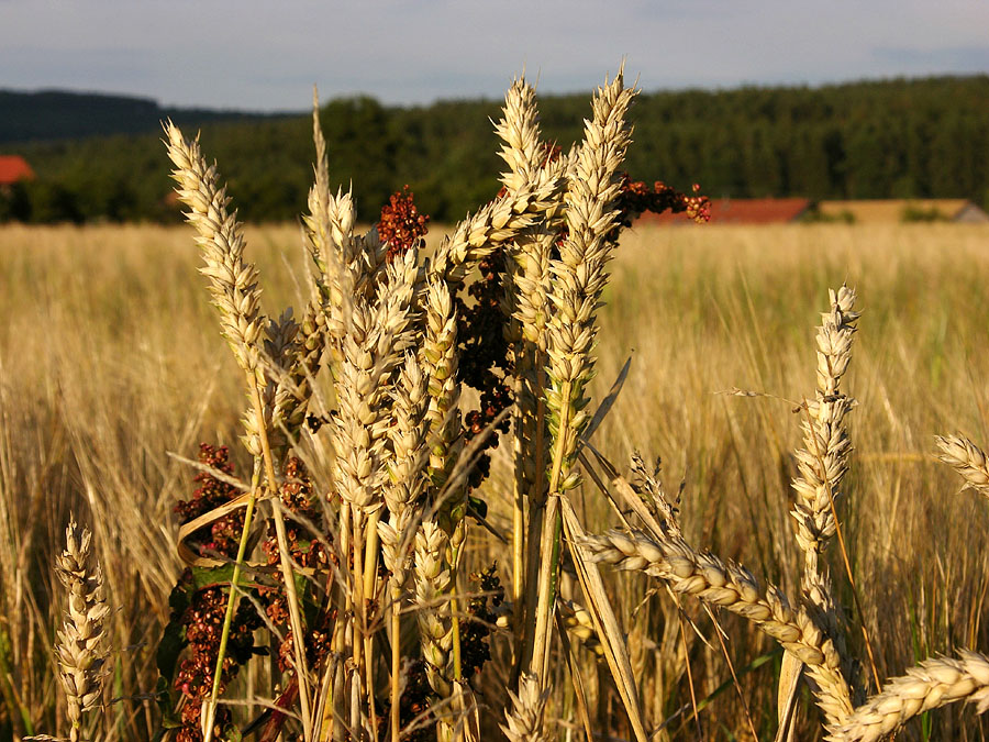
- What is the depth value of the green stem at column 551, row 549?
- about 37.6 centimetres
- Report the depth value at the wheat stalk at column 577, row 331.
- about 36.4 centimetres
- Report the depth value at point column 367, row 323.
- about 33.1 centimetres
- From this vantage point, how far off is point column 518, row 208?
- about 35.4 centimetres
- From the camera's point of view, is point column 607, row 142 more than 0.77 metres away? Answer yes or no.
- no
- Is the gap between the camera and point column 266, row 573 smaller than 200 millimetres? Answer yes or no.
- no
